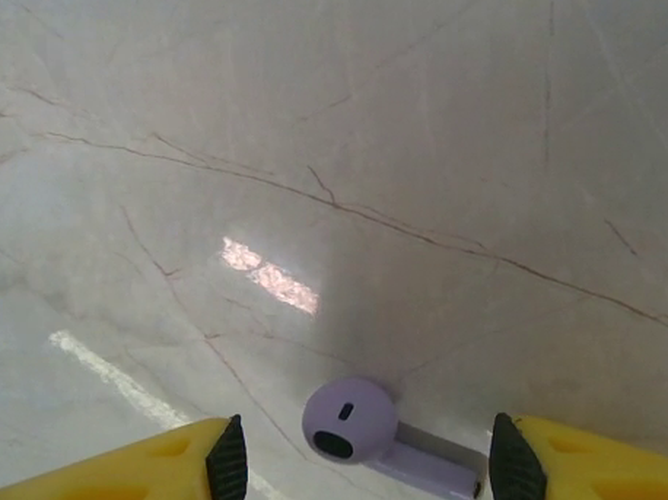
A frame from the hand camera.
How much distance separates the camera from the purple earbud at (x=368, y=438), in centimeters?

9.2 cm.

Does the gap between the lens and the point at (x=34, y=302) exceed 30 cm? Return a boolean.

false

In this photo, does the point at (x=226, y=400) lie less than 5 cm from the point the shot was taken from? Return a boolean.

false

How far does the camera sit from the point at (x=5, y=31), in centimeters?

The camera is 11.4 cm from the point at (x=5, y=31).

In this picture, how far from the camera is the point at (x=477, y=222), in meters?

About 0.088 m from the camera.

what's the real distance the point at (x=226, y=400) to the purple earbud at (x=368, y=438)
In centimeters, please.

It's about 3.6 cm.

